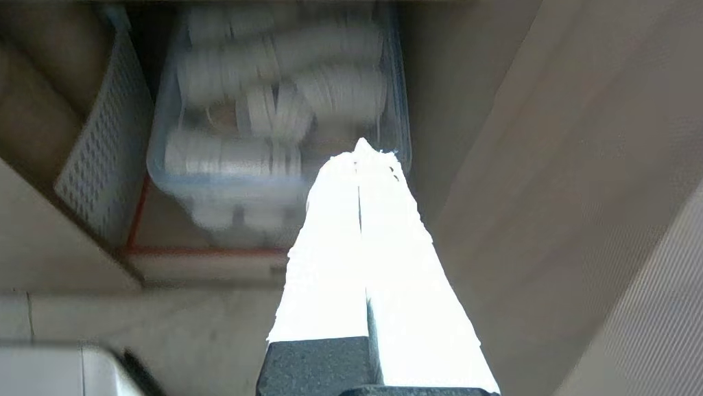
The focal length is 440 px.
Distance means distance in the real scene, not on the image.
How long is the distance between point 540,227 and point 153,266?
0.55 m

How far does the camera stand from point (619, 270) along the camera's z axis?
0.22 metres

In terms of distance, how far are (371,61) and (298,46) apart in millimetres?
101

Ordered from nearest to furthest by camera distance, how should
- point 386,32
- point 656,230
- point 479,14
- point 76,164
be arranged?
point 656,230 < point 479,14 < point 76,164 < point 386,32

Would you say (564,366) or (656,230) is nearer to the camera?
(656,230)

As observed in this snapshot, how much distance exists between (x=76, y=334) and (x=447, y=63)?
67.4 centimetres

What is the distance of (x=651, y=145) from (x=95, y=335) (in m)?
0.76

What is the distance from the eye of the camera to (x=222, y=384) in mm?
654

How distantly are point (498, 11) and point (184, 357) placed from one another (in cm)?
63.1

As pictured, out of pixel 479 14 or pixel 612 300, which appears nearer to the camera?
pixel 612 300

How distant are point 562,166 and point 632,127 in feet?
0.19

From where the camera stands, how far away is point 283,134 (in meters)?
0.54

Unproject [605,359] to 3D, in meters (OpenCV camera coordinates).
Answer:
(0.130, 0.083, 0.237)

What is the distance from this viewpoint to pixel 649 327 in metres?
0.20

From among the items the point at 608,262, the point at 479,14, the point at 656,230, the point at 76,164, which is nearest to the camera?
the point at 656,230

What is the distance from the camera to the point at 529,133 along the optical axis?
29.2cm

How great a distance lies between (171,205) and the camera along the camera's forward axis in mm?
699

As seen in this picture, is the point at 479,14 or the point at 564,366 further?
the point at 479,14

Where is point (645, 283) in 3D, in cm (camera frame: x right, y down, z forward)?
(12.9, 3.7, 20.3)

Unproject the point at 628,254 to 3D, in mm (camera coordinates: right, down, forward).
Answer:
(128, 26, 213)

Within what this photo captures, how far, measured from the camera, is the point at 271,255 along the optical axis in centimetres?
63.3

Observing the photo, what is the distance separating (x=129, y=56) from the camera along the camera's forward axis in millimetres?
656

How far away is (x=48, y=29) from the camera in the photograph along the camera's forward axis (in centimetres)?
50.9
